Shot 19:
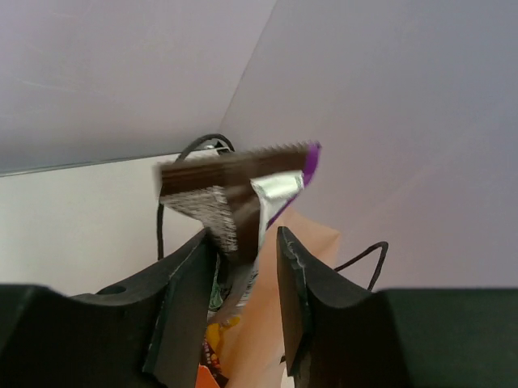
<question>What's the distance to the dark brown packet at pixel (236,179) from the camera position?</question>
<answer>107 mm</answer>
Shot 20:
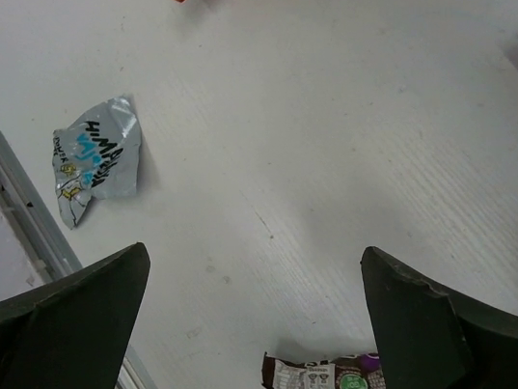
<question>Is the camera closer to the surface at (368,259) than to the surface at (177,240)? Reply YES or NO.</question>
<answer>YES</answer>
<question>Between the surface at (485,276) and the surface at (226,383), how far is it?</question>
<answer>197 mm</answer>
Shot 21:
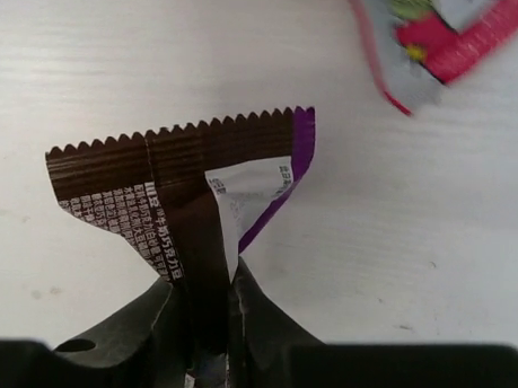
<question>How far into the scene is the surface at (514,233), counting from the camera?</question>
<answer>162 mm</answer>
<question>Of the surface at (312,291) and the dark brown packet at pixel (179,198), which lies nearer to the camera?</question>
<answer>the dark brown packet at pixel (179,198)</answer>
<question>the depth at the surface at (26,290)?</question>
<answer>241 mm</answer>
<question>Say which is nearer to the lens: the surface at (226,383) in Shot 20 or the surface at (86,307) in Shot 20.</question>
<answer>the surface at (86,307) in Shot 20</answer>
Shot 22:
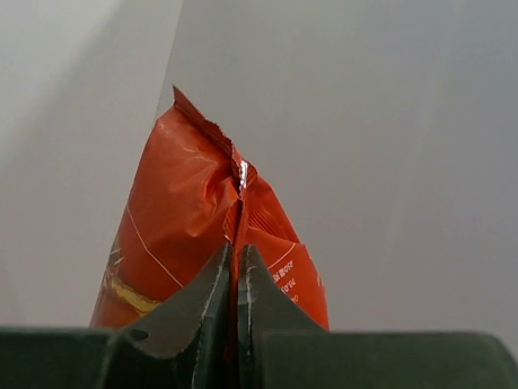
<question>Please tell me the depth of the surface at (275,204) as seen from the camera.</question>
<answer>179 mm</answer>
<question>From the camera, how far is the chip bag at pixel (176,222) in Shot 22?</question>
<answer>169 mm</answer>
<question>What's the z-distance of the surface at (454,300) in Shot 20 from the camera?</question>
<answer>91 mm</answer>
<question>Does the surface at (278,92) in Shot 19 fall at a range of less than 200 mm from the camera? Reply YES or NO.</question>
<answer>NO</answer>
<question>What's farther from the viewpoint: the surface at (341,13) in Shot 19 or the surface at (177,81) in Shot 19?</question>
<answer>the surface at (177,81) in Shot 19</answer>
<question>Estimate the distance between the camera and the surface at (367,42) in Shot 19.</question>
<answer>460 mm</answer>
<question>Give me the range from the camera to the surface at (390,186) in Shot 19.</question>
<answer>486 mm</answer>
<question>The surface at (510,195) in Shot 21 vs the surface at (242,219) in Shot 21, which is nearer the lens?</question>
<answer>the surface at (242,219) in Shot 21</answer>
